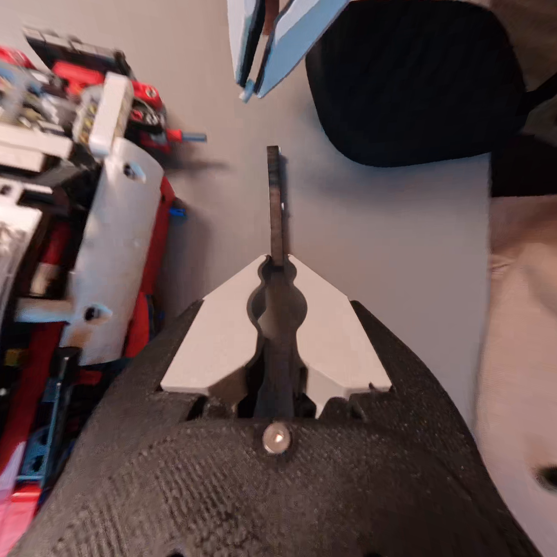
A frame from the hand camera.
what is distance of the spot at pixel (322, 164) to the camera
The camera is 0.173 metres from the spot at pixel (322, 164).
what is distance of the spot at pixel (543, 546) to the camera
The camera is 0.136 metres from the spot at pixel (543, 546).
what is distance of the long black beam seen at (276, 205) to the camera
The camera is 0.156 metres from the long black beam seen at (276, 205).
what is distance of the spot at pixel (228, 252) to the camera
The camera is 0.152 metres from the spot at pixel (228, 252).
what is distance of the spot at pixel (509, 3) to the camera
The camera is 1.272 metres from the spot at pixel (509, 3).
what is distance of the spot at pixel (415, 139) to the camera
The camera is 0.169 metres from the spot at pixel (415, 139).
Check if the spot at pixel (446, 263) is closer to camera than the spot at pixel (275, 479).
No
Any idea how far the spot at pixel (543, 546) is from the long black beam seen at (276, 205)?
Close to 0.259 metres.
